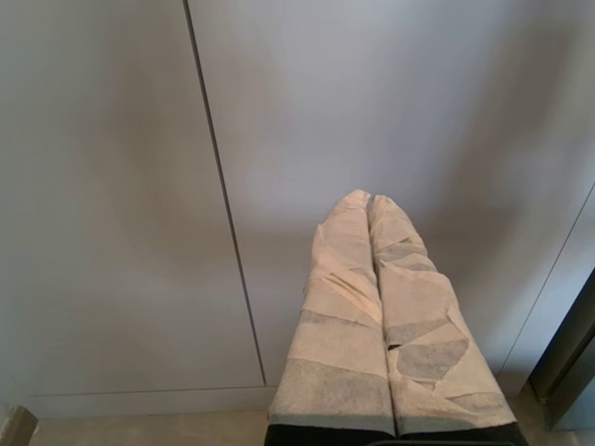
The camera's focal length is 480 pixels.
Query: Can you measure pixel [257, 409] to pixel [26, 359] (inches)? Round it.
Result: around 17 inches
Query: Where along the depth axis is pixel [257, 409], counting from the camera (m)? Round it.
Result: around 0.98 metres
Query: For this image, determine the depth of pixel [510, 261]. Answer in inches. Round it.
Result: around 27 inches
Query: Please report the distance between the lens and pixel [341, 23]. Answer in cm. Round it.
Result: around 44 centimetres
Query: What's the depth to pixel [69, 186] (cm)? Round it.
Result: around 55 centimetres
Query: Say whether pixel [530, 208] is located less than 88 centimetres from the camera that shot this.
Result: yes
